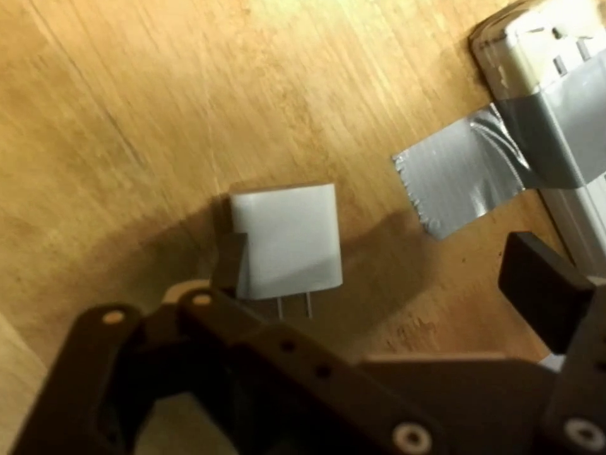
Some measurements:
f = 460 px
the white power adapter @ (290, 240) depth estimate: 0.186 meters
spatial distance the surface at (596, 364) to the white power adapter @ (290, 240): 0.118 meters
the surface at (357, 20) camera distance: 0.203 meters
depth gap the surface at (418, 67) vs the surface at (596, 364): 0.127 meters
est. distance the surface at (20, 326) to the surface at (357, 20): 0.193 meters
